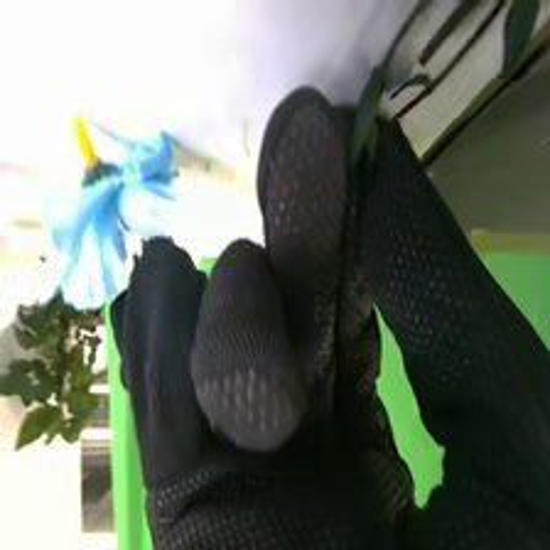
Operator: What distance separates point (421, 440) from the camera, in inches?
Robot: That's 46.3 inches.
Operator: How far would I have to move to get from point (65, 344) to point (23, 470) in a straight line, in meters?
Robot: ~0.710 meters
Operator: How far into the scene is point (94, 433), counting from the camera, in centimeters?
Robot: I'd estimate 396.2 centimeters.
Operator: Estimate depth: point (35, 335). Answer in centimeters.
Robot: 239.4 centimeters from the camera.
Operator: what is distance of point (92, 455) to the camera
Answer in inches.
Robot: It's about 156.5 inches away.
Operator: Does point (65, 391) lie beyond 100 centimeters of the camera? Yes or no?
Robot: yes
